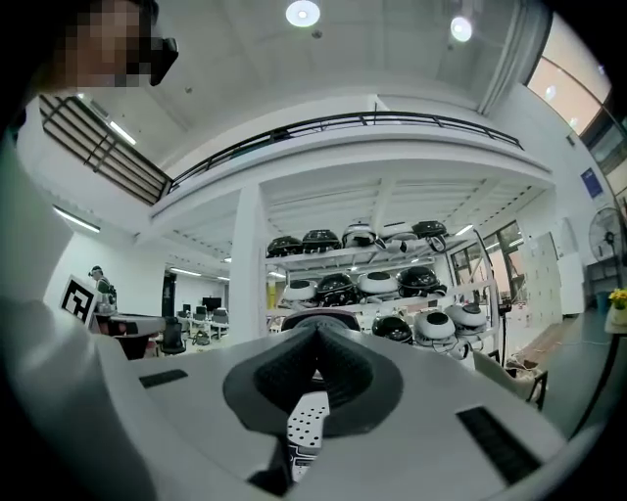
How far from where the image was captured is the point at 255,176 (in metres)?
1.39

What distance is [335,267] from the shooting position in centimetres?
171.4

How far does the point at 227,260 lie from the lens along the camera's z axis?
3.25 m

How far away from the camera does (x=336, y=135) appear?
1221mm

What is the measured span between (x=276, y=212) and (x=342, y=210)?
3.652 ft

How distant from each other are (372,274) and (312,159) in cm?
121.1

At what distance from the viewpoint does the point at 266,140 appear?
6.231ft

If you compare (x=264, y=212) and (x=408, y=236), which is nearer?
(x=408, y=236)

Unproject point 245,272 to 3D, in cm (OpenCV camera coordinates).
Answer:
(-56.8, 13.7, 110.4)

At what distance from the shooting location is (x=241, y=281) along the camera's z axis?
1090mm

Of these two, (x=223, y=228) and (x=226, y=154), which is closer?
(x=226, y=154)

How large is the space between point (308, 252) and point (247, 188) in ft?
3.14

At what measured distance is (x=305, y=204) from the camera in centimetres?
220.9

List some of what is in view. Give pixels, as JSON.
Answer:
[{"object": "tray", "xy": [306, 420]}]

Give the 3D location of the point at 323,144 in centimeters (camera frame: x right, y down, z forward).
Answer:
(6.8, -111.3, 127.5)

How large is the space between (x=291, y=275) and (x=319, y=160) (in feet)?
4.30

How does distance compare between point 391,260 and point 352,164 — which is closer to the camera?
point 352,164

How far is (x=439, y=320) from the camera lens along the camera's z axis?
94.2cm
